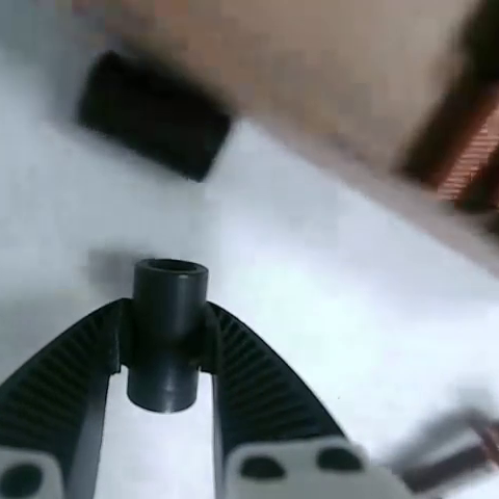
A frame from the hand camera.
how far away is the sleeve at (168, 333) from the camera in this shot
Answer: Roughly 11.6 centimeters from the viewpoint.
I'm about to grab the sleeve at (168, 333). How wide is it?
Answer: The sleeve at (168, 333): about 1.8 centimeters.
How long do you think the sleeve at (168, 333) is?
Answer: Around 4.0 centimeters long.
